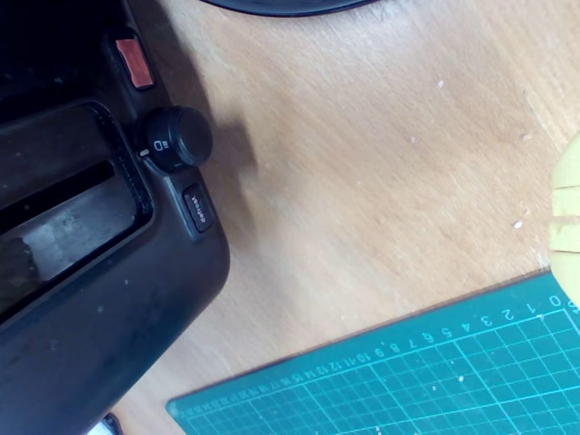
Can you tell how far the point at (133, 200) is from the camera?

~0.248 m.

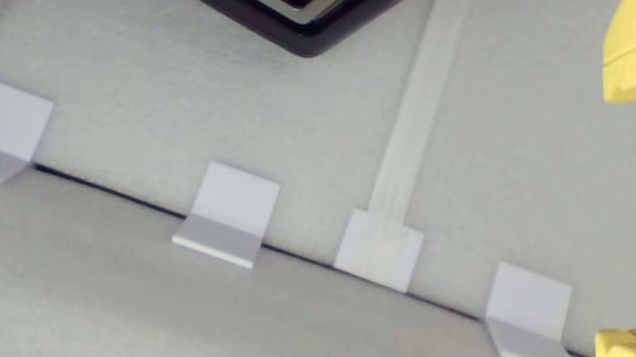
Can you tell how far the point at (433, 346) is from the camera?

~0.496 m.

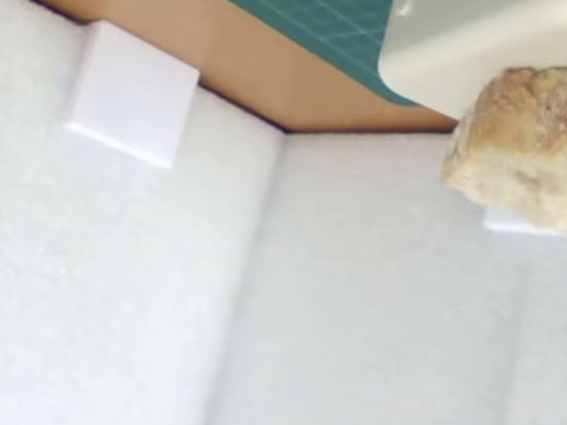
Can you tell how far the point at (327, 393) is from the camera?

~0.539 m.

